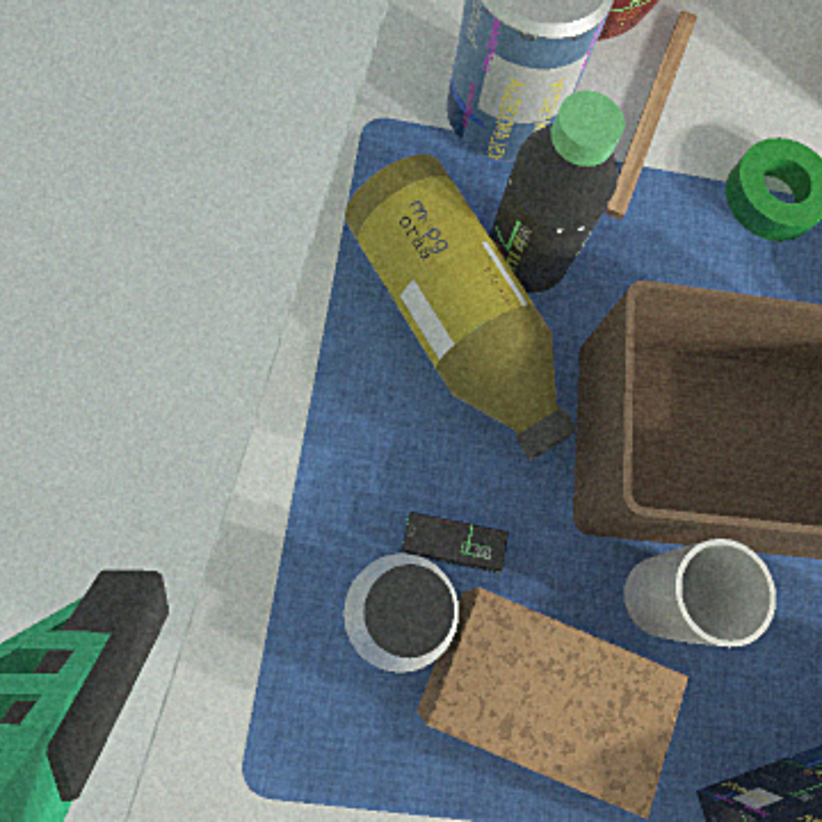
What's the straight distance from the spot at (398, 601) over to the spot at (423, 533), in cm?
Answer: roughly 13.3 cm
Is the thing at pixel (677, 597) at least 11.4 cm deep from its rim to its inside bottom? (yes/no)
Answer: no
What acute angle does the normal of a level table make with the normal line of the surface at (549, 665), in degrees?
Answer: roughly 0 degrees
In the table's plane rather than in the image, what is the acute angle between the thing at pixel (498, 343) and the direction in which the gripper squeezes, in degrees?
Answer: roughly 58 degrees
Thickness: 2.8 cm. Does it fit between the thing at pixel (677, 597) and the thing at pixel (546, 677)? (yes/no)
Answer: no
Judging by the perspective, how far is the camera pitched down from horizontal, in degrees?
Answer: roughly 74 degrees
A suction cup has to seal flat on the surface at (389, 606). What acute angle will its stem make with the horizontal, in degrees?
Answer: roughly 90 degrees
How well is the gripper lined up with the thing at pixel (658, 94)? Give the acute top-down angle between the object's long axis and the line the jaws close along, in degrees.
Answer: roughly 69 degrees
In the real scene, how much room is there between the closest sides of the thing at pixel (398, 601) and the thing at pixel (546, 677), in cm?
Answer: roughly 0.9 cm
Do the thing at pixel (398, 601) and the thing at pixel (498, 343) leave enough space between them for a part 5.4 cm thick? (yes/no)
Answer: yes
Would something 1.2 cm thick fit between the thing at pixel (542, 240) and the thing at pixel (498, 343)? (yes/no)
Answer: no
